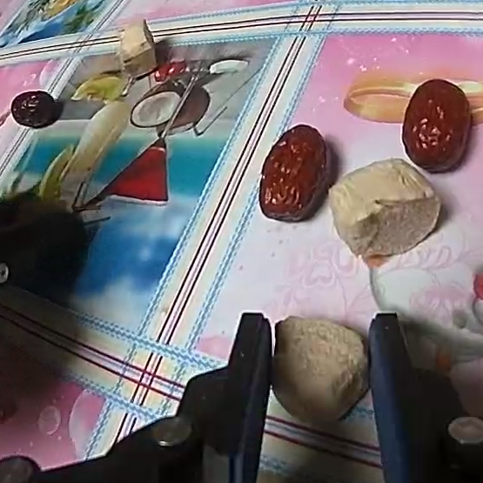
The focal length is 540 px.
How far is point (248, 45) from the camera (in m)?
0.216
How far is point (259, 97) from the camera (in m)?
0.195
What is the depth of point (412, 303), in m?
0.133
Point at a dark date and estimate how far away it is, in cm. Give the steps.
Pixel: (439, 107)
Opposite edges: (403, 118), (469, 133)
Apparent size = sqrt((469 - 403)^2 + (133 - 118)^2) = 68 px
True size ≈ 1.9 cm
Depth = focal length * true size / apparent size = 540 * 1.9 / 68 = 15.1 cm
